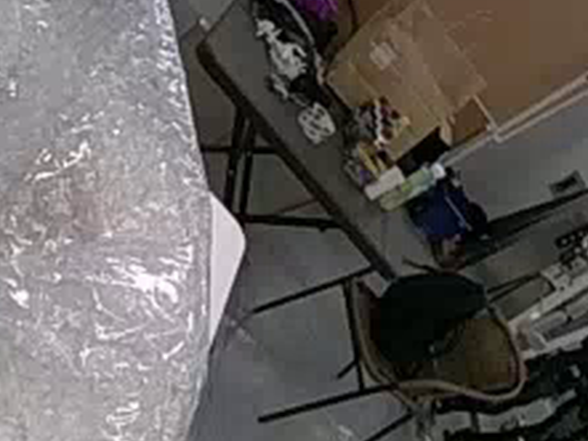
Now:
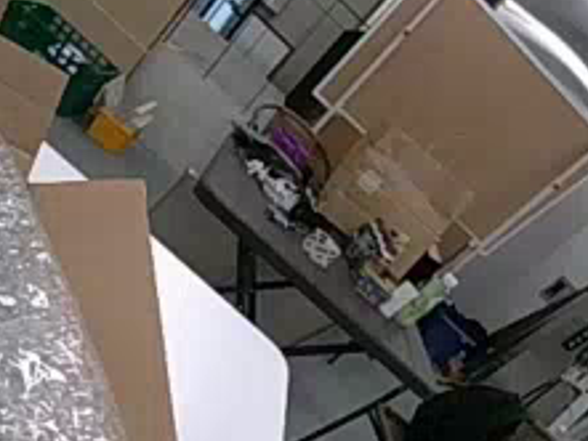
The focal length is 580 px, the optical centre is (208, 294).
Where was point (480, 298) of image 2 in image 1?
[491, 183]
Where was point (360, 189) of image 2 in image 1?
[371, 64]
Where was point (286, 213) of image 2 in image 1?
[287, 83]
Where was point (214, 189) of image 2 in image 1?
[215, 52]
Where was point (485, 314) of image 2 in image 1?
[494, 199]
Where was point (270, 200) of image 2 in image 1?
[273, 67]
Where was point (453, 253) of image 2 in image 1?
[465, 137]
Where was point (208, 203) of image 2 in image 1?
[208, 65]
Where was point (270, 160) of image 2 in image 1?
[282, 22]
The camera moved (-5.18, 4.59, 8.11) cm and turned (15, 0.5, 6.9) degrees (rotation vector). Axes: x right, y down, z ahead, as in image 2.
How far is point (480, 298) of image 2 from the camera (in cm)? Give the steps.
Same point in image 1: (491, 183)
Lens distortion: small
Without the rotation = (491, 183) rotated by (-15, -0.5, -6.9) degrees = (473, 304)
Parallax in x = 473 − 480 = -7 px, too small to triangulate
Depth by eye ≈ 507.3 cm
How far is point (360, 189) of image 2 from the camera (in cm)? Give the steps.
Same point in image 1: (371, 64)
Lens distortion: small
Without the rotation = (371, 64) rotated by (-15, -0.5, -6.9) degrees = (337, 211)
Parallax in x = 337 − 360 = -23 px
Pixels from centre = 337 − 208 = 129 px
Depth = (focal length × move right − pixels from centre × move ahead) ÷ parallax = (580 × (-5.18) − 129 × 8.11) ÷ (-23) = (-3004.4 − 1046.19) ÷ (-23) = -4050.59 ÷ (-23) = 176.1 cm
